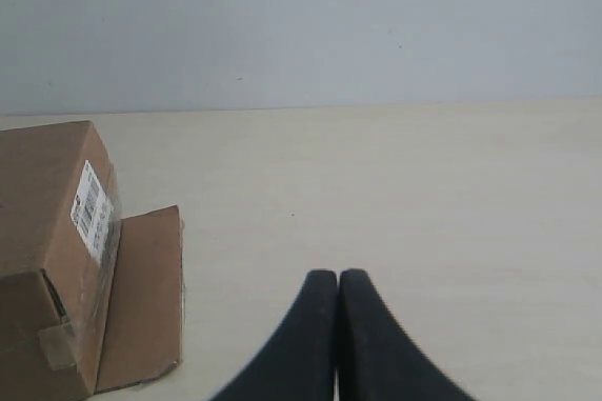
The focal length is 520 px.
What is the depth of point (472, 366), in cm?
34.2
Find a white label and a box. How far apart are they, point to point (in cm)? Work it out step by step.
White label: at (92, 205), depth ≈ 36.9 cm
Box: at (92, 278), depth ≈ 34.0 cm
Difference in the image plane ≈ 4.7 cm
Depth difference = 36.9 − 34.0 = 2.9 cm
Straight-line distance = √(difference in the image plane² + depth difference²) = √(4.7² + 2.9²) = 5.5 cm
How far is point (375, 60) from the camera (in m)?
0.676
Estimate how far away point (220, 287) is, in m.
0.410
